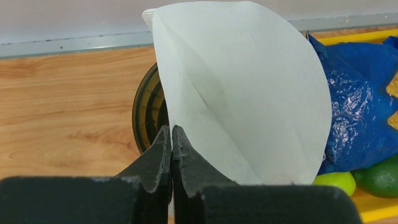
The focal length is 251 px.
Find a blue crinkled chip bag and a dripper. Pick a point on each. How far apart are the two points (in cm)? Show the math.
Blue crinkled chip bag: at (365, 99), depth ≈ 27.7 cm
Dripper: at (146, 113), depth ≈ 16.8 cm
Gap in the image plane ≈ 23.2 cm
Depth gap = 27.7 - 16.8 = 10.9 cm
Total distance = sqrt(gap in the image plane^2 + depth gap^2) = sqrt(23.2^2 + 10.9^2) = 25.6 cm
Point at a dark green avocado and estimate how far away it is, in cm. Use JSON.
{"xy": [390, 174], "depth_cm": 31.9}
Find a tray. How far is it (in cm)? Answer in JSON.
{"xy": [388, 208], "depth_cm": 30.8}
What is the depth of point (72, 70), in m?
0.39
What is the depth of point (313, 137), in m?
0.16
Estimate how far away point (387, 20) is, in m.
0.46
